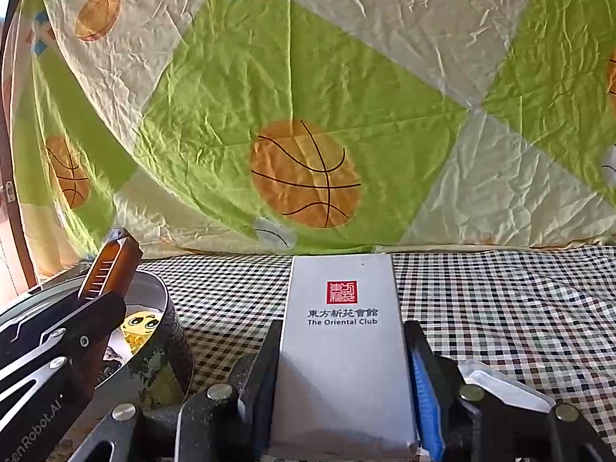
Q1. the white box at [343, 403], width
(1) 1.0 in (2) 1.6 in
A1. (2) 1.6 in

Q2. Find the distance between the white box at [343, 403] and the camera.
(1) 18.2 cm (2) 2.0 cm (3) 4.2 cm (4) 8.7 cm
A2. (4) 8.7 cm

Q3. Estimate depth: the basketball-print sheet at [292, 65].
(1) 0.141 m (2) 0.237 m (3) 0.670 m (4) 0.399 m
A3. (4) 0.399 m

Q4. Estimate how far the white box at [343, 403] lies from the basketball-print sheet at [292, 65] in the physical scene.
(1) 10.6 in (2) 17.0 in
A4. (2) 17.0 in

